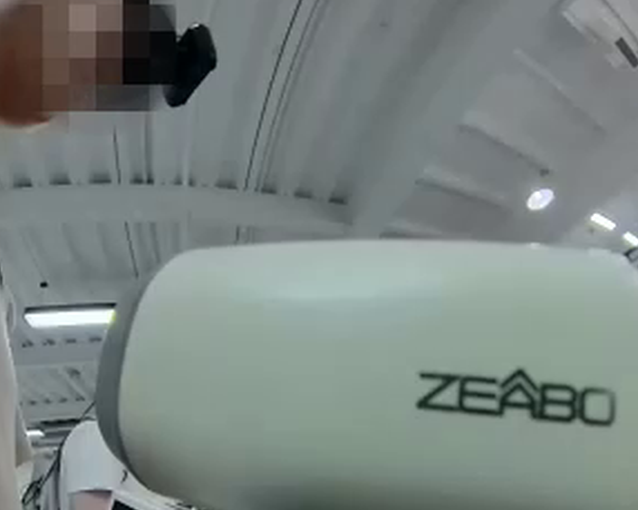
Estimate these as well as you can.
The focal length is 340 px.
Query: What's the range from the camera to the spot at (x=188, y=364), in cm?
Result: 7.0 centimetres
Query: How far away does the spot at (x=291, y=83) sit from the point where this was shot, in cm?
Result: 176.2 centimetres
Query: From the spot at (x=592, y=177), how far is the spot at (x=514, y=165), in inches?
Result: 62.3 inches
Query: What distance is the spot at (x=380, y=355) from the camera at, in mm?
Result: 57 millimetres
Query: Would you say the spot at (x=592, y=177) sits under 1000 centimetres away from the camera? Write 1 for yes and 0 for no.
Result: 1
